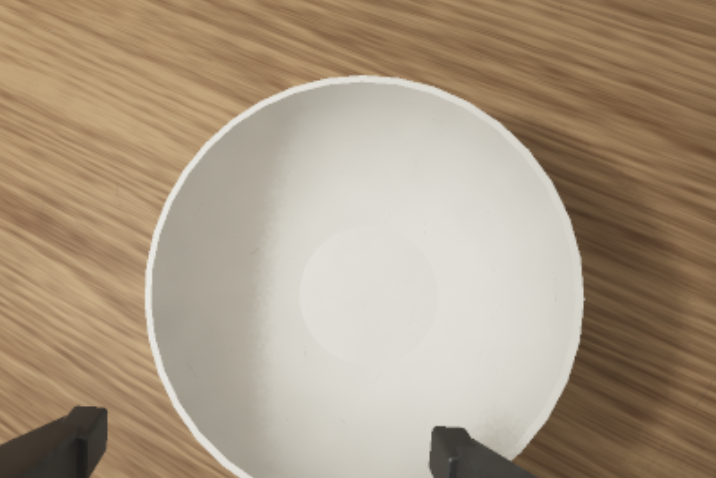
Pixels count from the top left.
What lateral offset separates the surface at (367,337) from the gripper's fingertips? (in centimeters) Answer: Right 4.6cm
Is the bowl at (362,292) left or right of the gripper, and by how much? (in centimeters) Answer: Right 4.4cm
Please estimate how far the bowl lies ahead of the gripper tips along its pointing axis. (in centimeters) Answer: Approx. 18.1cm
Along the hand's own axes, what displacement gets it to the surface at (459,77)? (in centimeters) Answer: Right 10.0cm / up 10.9cm / forward 20.7cm
